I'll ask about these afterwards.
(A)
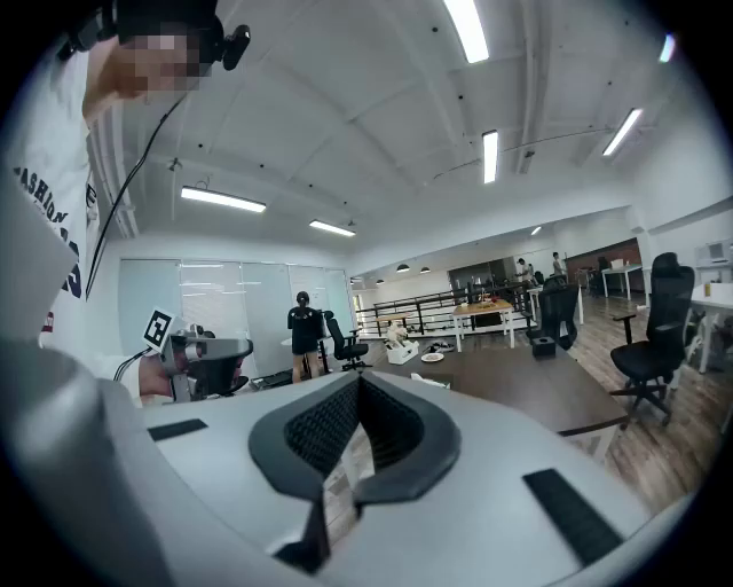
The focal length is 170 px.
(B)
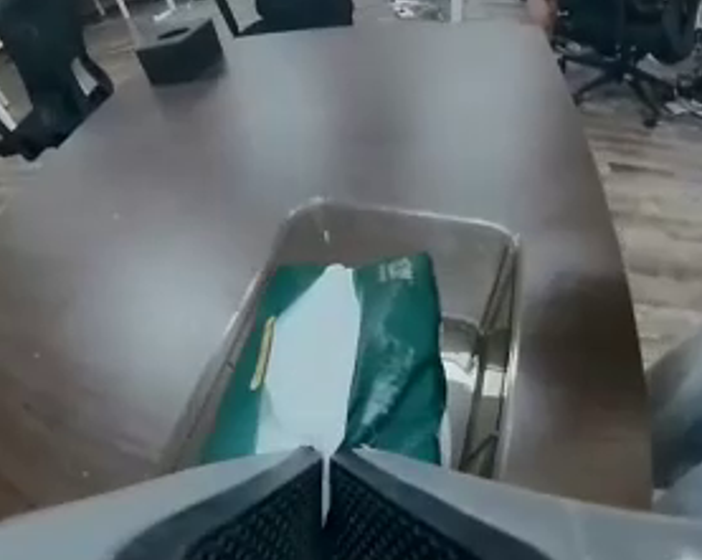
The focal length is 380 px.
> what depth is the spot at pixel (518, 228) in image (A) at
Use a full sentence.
The z-distance from the camera to the spot at pixel (518, 228) in image (A) is 3.00 m.
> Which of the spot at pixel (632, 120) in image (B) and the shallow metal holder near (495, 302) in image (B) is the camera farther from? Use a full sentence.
Of the spot at pixel (632, 120) in image (B) and the shallow metal holder near (495, 302) in image (B), the one with the larger depth is the spot at pixel (632, 120) in image (B).
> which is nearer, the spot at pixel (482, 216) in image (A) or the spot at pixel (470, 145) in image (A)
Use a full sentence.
Between the spot at pixel (482, 216) in image (A) and the spot at pixel (470, 145) in image (A), the lens is nearest to the spot at pixel (470, 145) in image (A).
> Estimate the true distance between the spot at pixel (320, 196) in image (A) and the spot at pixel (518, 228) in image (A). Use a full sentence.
The segment joining the spot at pixel (320, 196) in image (A) and the spot at pixel (518, 228) in image (A) has a length of 4.52 m.
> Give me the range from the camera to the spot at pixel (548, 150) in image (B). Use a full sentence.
From the lens, the spot at pixel (548, 150) in image (B) is about 0.37 m away.
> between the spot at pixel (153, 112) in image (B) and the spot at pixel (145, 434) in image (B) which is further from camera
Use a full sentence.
Of the spot at pixel (153, 112) in image (B) and the spot at pixel (145, 434) in image (B), the one with the larger depth is the spot at pixel (153, 112) in image (B).
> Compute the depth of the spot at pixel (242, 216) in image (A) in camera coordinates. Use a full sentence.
The depth at the spot at pixel (242, 216) in image (A) is 3.16 m.
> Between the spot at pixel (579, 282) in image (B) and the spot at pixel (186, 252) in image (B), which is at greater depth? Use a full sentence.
Of the pair the spot at pixel (579, 282) in image (B) and the spot at pixel (186, 252) in image (B), the one farther out is the spot at pixel (186, 252) in image (B).
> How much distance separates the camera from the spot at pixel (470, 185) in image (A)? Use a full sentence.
Measured from the camera, the spot at pixel (470, 185) in image (A) is 3.41 m away.
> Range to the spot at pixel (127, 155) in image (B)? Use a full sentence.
The range from the camera to the spot at pixel (127, 155) in image (B) is 0.49 m.
